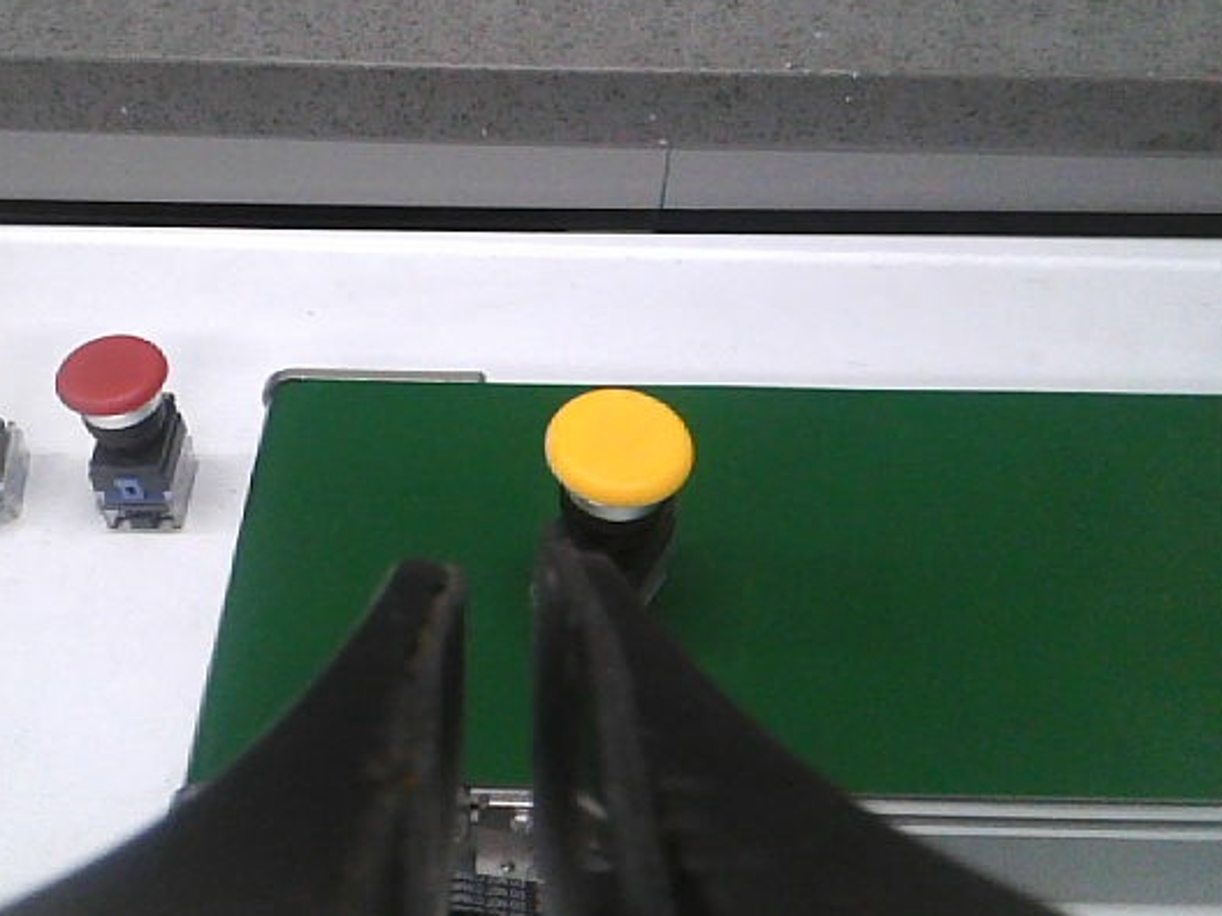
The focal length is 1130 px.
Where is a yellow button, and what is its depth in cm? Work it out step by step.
Pixel: (617, 444)
Edge pixels: (546, 448), (692, 448)
Size in pixels = 692 - 546 = 146 px
Physical size ~ 3.9 cm
Depth = focal length * physical size / size in pixels = 1130 * 3.9 / 146 = 30.2 cm
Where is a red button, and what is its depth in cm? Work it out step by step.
Pixel: (112, 374)
Edge pixels: (59, 374), (165, 374)
Size in pixels = 165 - 59 = 106 px
Physical size ~ 3.7 cm
Depth = focal length * physical size / size in pixels = 1130 * 3.7 / 106 = 39.4 cm
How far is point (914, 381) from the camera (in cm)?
50.3
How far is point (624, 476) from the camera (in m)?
0.297
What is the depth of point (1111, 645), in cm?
33.7
